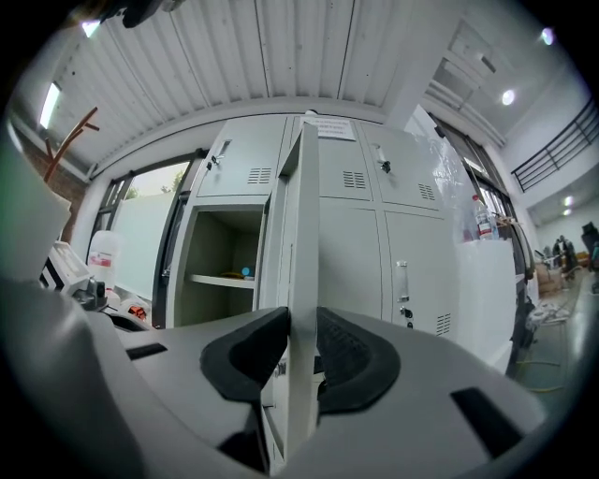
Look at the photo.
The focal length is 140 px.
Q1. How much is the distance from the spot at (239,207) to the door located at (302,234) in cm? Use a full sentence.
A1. The vector from the spot at (239,207) to the door located at (302,234) has a length of 33.8 centimeters.

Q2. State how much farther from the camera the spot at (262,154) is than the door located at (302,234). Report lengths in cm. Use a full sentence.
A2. Compared with the door located at (302,234), the spot at (262,154) is farther from the lens by 31.5 centimeters.

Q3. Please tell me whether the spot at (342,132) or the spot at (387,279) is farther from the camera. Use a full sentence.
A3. Between the spot at (342,132) and the spot at (387,279), the one lying at greater depth is the spot at (342,132).

